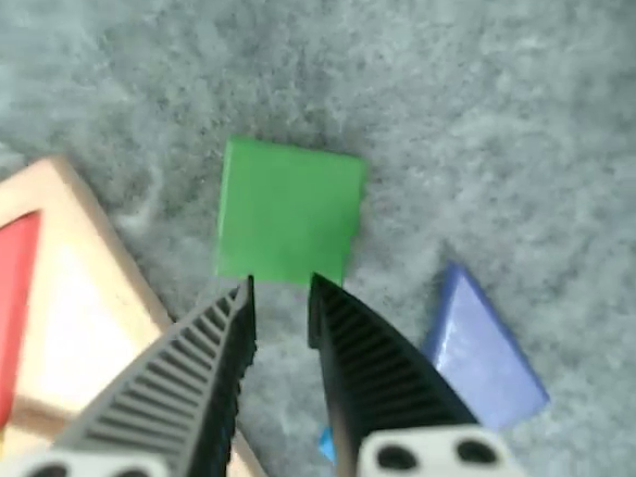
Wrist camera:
* **range to the point at <131, 105>:** 12.9 cm
* **distance camera to the point at <266, 459>:** 15.5 cm
* **distance between the point at <546, 329> and the point at <53, 143>:** 14.6 cm
